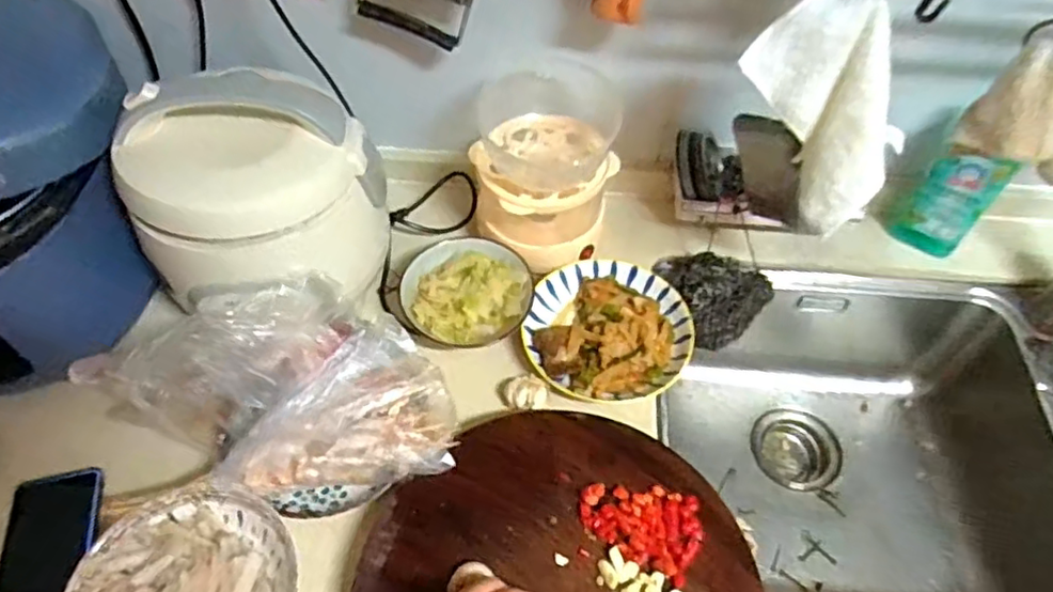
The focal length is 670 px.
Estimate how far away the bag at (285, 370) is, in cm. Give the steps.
Opposite edges: (74, 382), (416, 346)
Actual size ≈ 29.9 cm
Size in the image = √((416 − 74)² + (382 − 346)²) = 344 px
Distance = focal length × actual size ÷ size in the image = 670 × 29.9 ÷ 344 = 58.2 cm
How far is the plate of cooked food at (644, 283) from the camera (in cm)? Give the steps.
Opposite edges: (519, 330), (694, 330)
Actual size ≈ 18.2 cm
Size in the image = 694 − 519 = 175 px
Distance = focal length × actual size ÷ size in the image = 670 × 18.2 ÷ 175 = 69.7 cm
